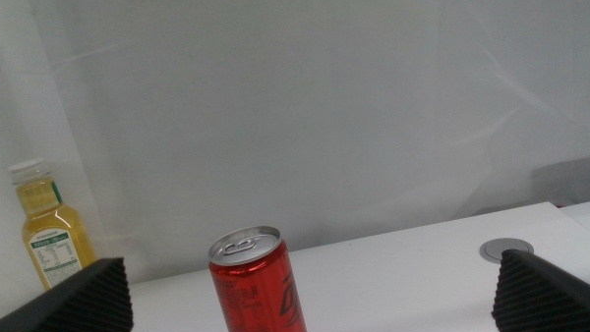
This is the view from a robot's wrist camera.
(1) From the can at [258, 287], how far is the surface at [350, 30], in centimetres? A rough figure will do. Answer in a sentence.
Solution: The Euclidean distance from the can at [258, 287] to the surface at [350, 30] measures 37 cm.
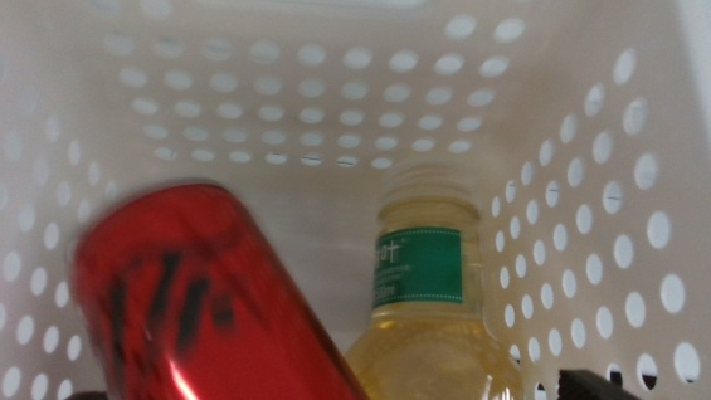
(2) From the slim red drink can at [208, 317], how far is the white perforated plastic basket at [585, 204], in centimetres? A rough figure will do. Answer in a sentence.
Solution: The Euclidean distance from the slim red drink can at [208, 317] to the white perforated plastic basket at [585, 204] measures 13 cm.
